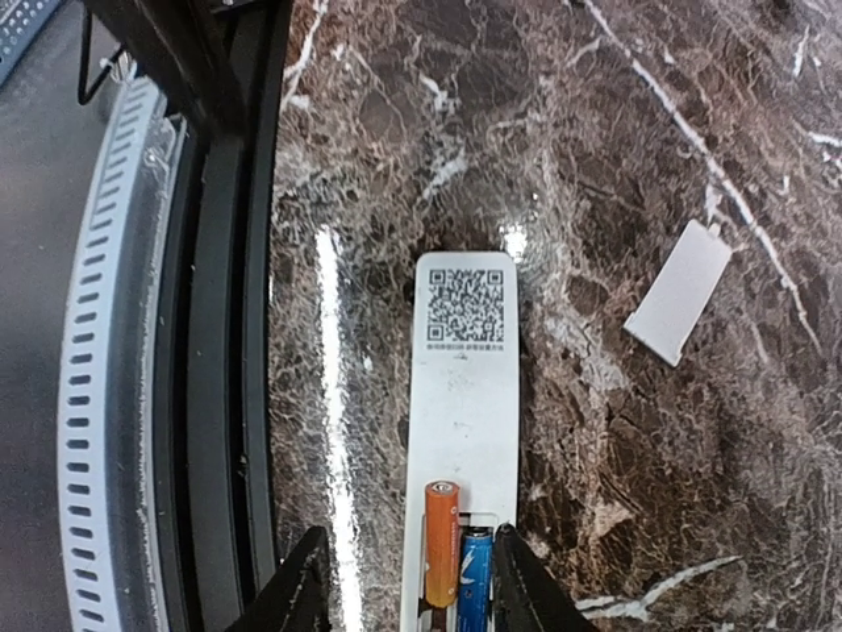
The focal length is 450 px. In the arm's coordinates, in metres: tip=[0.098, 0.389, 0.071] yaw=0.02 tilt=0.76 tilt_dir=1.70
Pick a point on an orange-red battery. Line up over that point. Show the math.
Orange-red battery: at (442, 493)
Going straight down, the gripper lands at: (422, 524)
Error right in the image: about 0.006 m
Error up in the image: about 0.010 m
Image right, in the arm's axes = (cos(yaw), sin(yaw)) = (cos(0.02), sin(0.02)) = (1.000, 0.020)
Image up, in the arm's axes = (-sin(yaw), cos(yaw)) = (-0.020, 1.000)
Move = error right * image right + error up * image up = 0.006 * (1.000, 0.020) + 0.010 * (-0.020, 1.000) = (0.006, 0.010) m
Target = tip + move = (0.098, 0.389) + (0.006, 0.010) = (0.104, 0.399) m
Length of the move = sqrt(0.006^2 + 0.010^2) = 0.012 m
Already lined up (within 0.02 m)? 0.012 < 0.02, so yes
